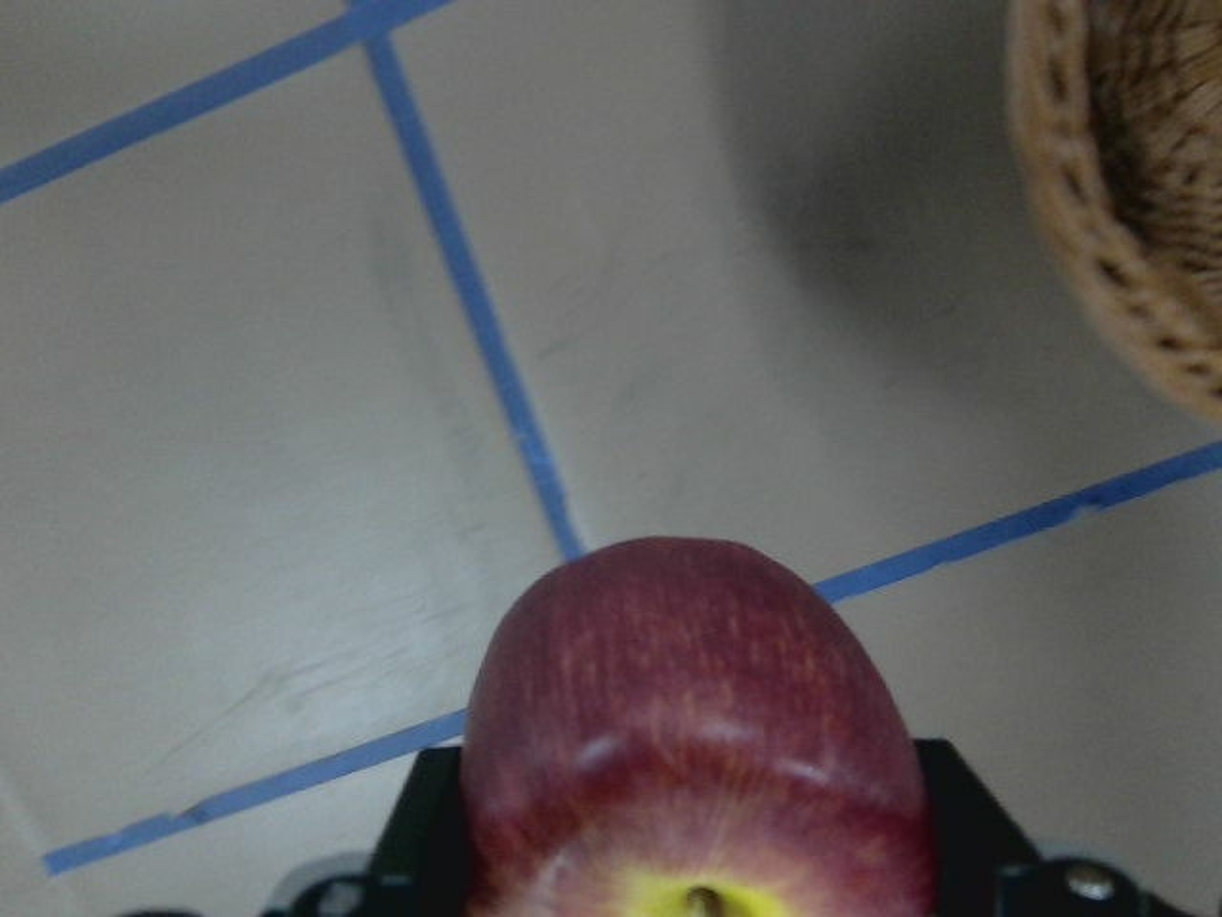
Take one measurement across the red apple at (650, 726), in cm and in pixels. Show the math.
Actual span: about 6.5 cm
Endpoints: (468, 726), (904, 726)
Span in the image = 904 - 468 = 436 px
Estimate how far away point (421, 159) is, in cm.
29.4
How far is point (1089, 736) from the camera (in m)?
0.340
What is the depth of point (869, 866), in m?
0.118
